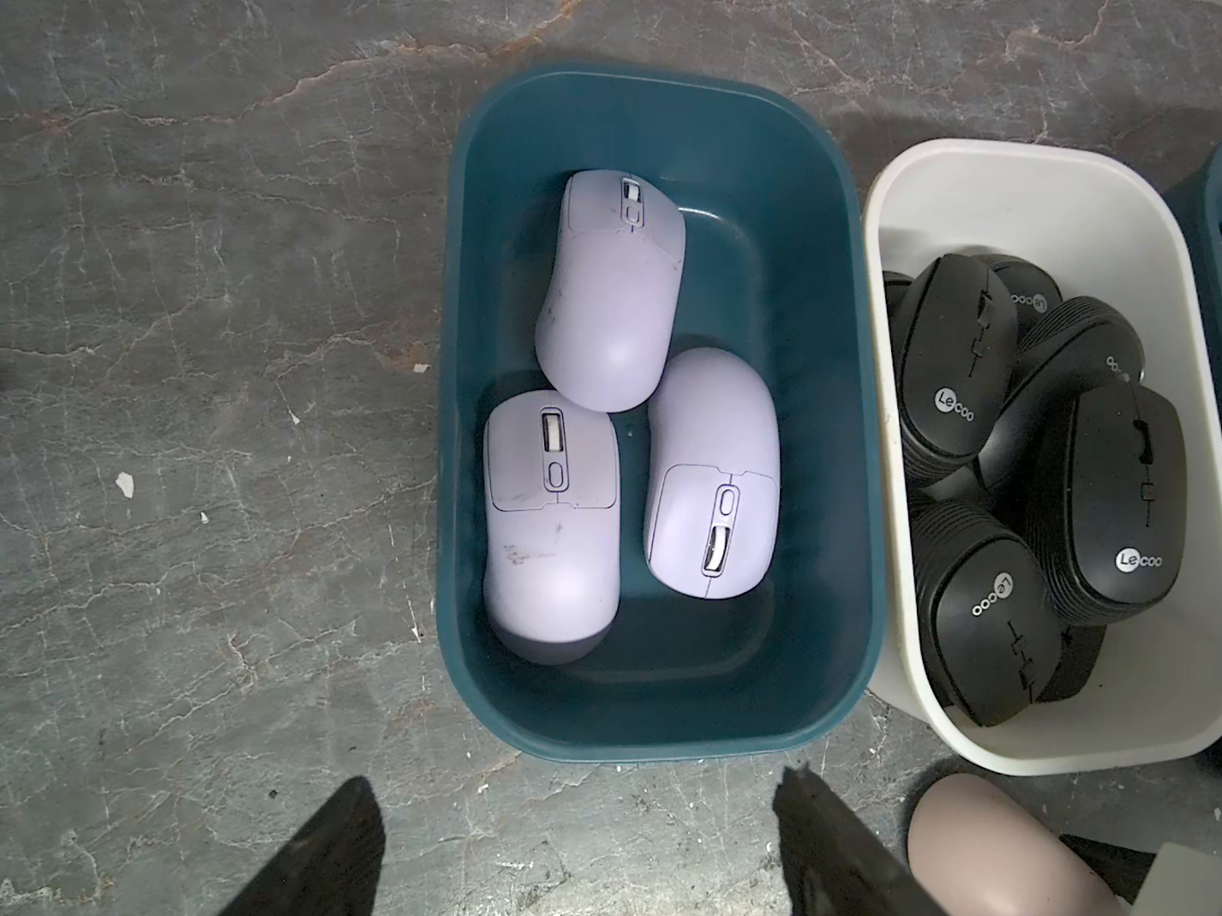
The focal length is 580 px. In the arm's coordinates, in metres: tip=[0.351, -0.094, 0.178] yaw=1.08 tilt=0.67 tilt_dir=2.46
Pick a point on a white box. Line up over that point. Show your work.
White box: at (1051, 180)
Where the gripper would land: (530, 695)
Error right in the picture ~ 0.238 m
Error up in the picture ~ 0.214 m
Picture right, in the arm's axes = (cos(yaw), sin(yaw)) = (cos(1.08), sin(1.08)) = (0.471, 0.882)
Picture up, in the arm's axes = (-sin(yaw), cos(yaw)) = (-0.882, 0.471)
Move = error right * picture right + error up * picture up = 0.238 * (0.471, 0.882) + 0.214 * (-0.882, 0.471) = (-0.077, 0.311) m
Goal = tip + move = (0.351, -0.094) + (-0.077, 0.311) = (0.274, 0.217) m
Length of the move = sqrt((-0.077)**2 + 0.311**2) = 0.320 m
Lined up already (within 0.02 m)? 0.320 >= 0.02, so no
